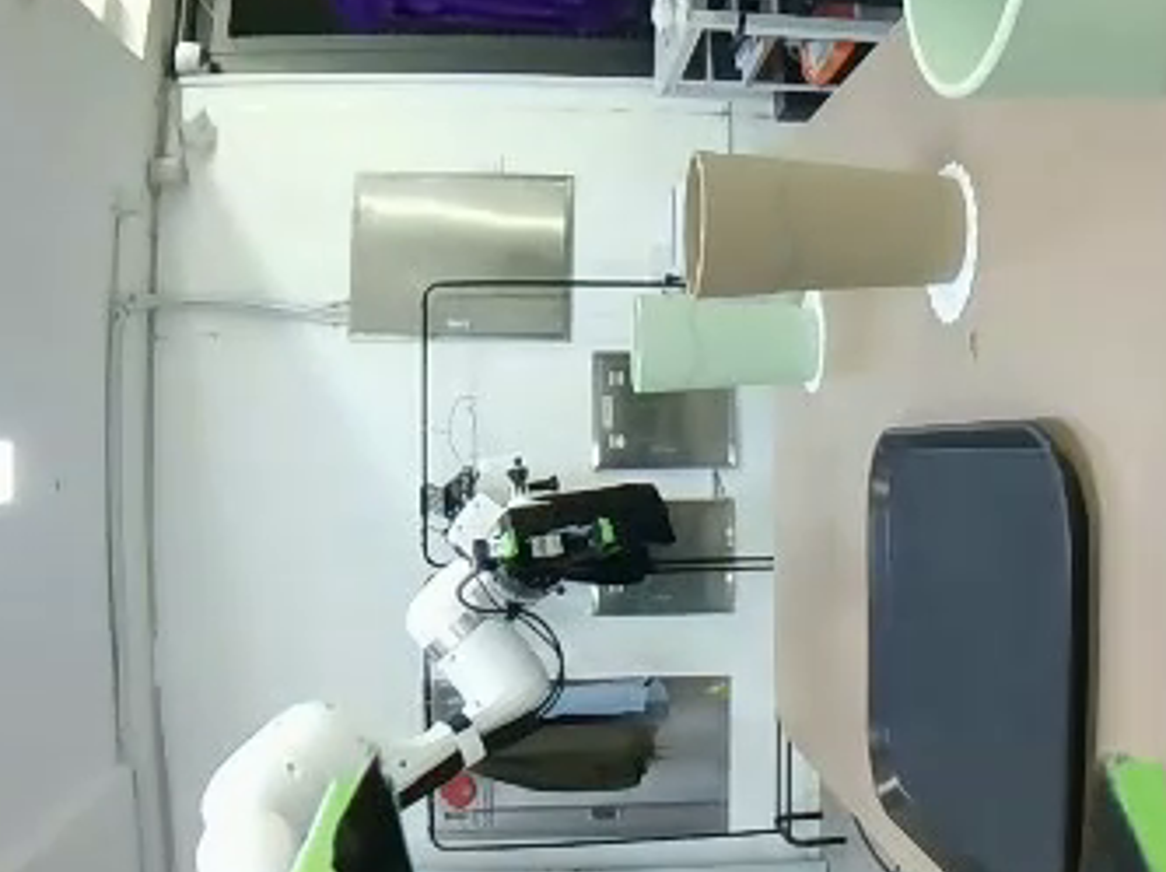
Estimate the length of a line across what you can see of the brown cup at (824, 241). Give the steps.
True size ≈ 7.1 cm
Endpoints: (824, 166), (824, 288)
Size in the image = 288 − 166 = 122 px
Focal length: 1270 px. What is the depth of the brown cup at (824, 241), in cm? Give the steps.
Distance from the camera = focal length × true size / size in the image = 1270 × 7.1 / 122 = 73.9 cm
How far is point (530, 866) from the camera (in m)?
4.25
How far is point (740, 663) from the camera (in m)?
4.41
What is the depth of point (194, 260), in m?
4.47
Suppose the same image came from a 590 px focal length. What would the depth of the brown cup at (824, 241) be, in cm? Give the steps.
Distance from the camera = focal length × true size / size in the image = 590 × 7.1 / 122 = 34.3 cm
